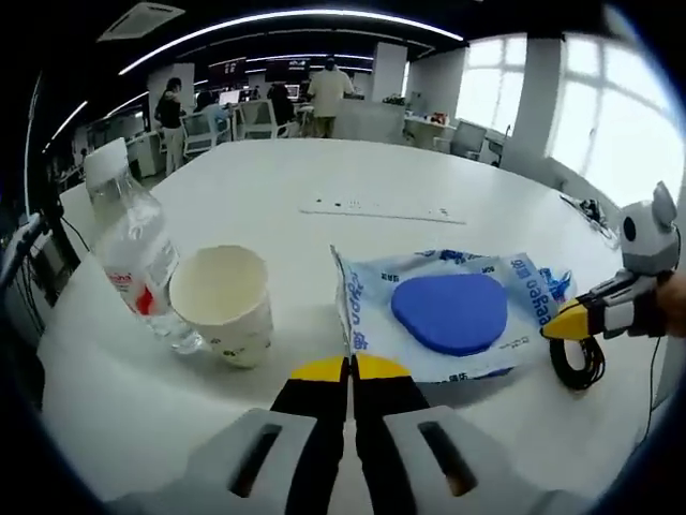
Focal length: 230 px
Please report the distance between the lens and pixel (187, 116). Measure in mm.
1764 millimetres

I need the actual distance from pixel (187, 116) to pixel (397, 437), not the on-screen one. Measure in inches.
122.2 inches

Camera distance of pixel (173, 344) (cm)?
13.9 centimetres

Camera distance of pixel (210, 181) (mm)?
439 millimetres

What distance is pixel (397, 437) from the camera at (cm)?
4.8 centimetres

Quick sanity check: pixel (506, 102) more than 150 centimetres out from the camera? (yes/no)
yes

